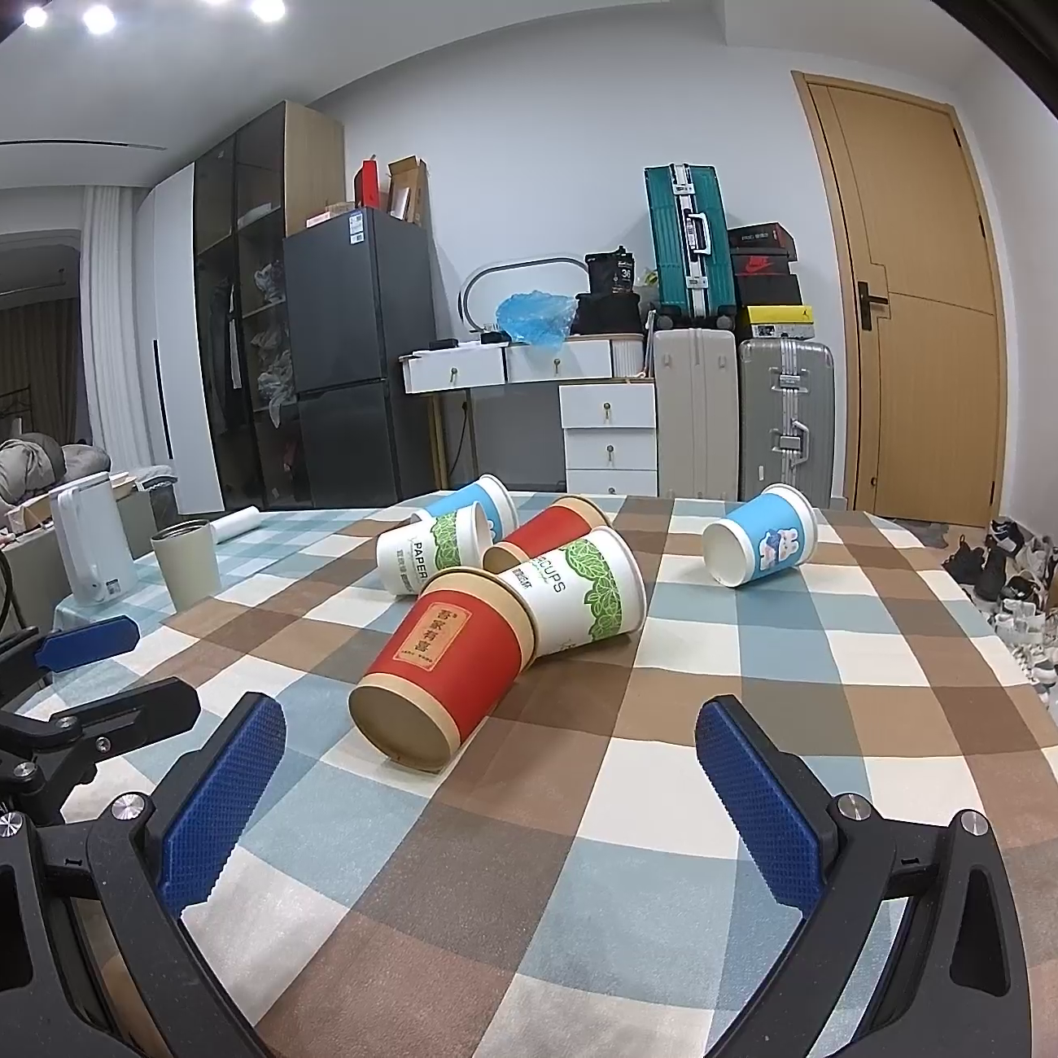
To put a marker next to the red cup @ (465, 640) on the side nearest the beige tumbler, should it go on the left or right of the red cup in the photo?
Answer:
Left.
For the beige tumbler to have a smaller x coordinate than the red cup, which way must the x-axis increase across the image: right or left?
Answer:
Right.
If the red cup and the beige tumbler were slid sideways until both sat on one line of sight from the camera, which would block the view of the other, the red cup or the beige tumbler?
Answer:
The red cup.
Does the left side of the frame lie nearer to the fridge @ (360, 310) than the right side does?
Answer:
Yes.
